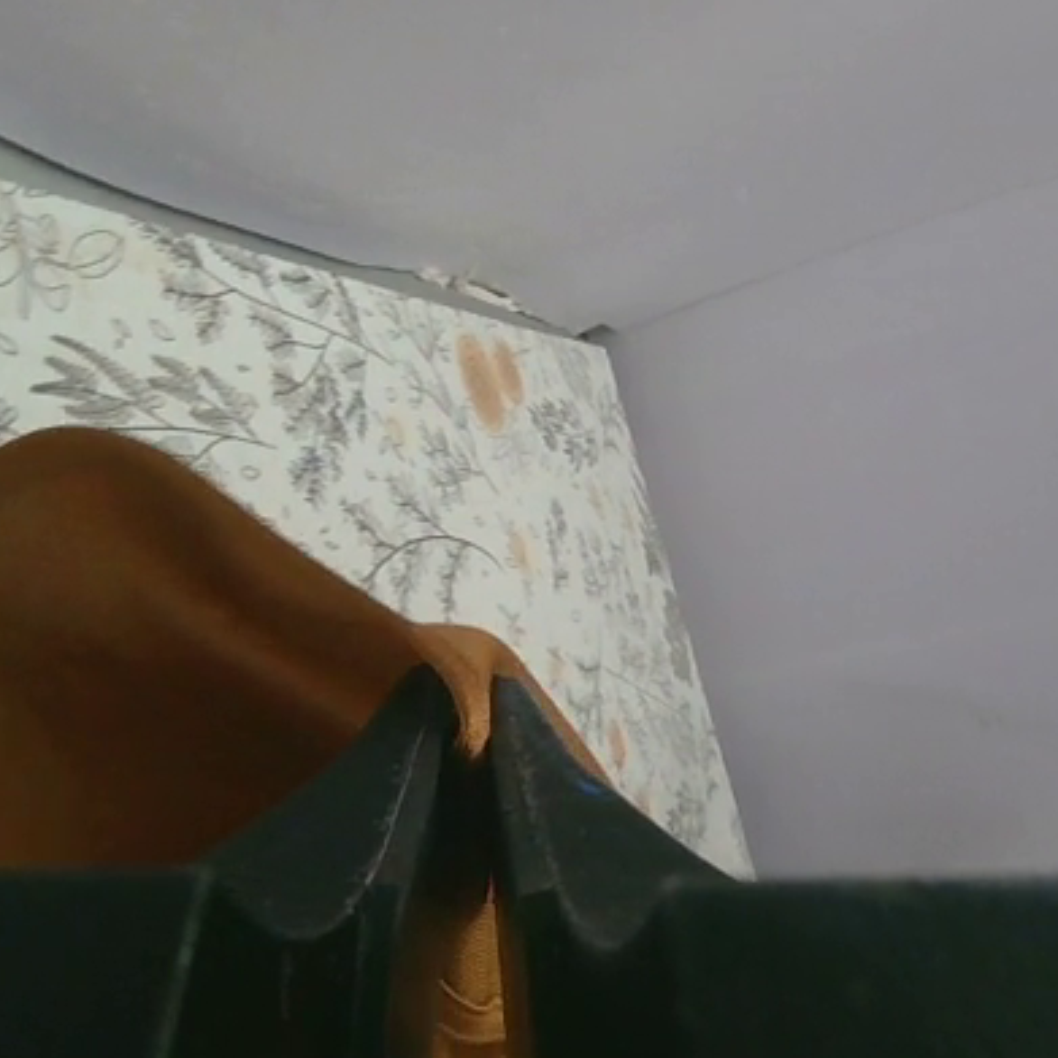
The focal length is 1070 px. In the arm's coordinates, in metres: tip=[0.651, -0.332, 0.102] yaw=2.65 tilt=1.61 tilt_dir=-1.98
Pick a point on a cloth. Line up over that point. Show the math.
Cloth: pixel (93, 672)
Going straight down, the gripper lands at: (89, 809)
Gap right in the image ≈ -0.022 m
Gap up in the image ≈ 0.005 m
Image right, in the arm's axes = (cos(yaw), sin(yaw)) = (cos(2.65), sin(2.65)) = (-0.882, 0.472)
Image up, in the arm's axes = (-sin(yaw), cos(yaw)) = (-0.472, -0.882)
Move = gap right × image right + gap up × image up = -0.022 × (-0.882, 0.472) + 0.005 × (-0.472, -0.882) = (0.017, -0.015) m
New position = tip + move = (0.651, -0.332) + (0.017, -0.015) = (0.668, -0.347) m
Distance to move = √(0.017² + (-0.015)²) = 0.023 m
Lined up before the move (within 0.02 m)? 0.023 ≥ 0.02, so no
